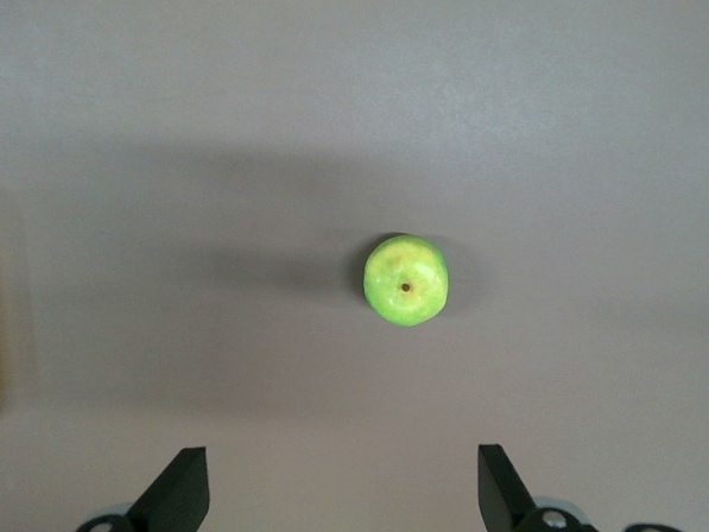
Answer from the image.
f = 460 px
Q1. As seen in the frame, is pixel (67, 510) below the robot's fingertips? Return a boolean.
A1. True.

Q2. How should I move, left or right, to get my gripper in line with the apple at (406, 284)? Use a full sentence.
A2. Relative to my fingers, the apple at (406, 284) is on my right.

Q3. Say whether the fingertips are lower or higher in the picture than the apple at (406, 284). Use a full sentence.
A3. The fingertips are lower in the picture.

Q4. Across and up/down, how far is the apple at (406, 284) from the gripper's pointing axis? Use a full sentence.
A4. The sideways and vertical offset from the gripper's axis to the apple at (406, 284) is 0.042 metres to the right and 0.034 metres up.

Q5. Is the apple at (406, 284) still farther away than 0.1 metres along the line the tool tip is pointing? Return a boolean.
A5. true

